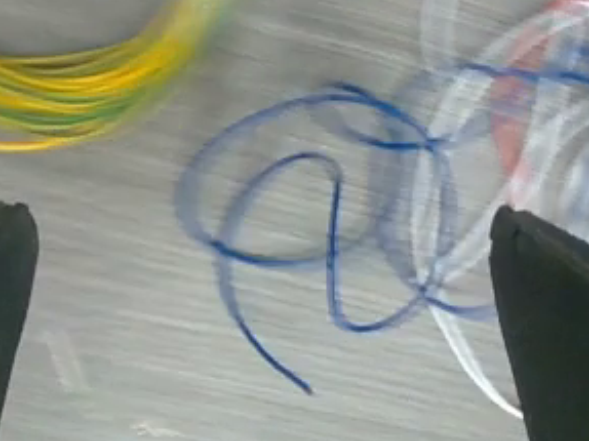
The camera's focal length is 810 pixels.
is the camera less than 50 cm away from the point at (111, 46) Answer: Yep
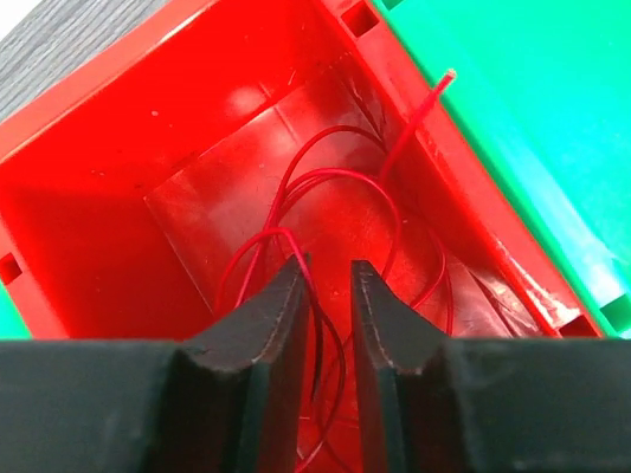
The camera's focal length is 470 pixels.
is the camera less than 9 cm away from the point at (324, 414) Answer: Nope
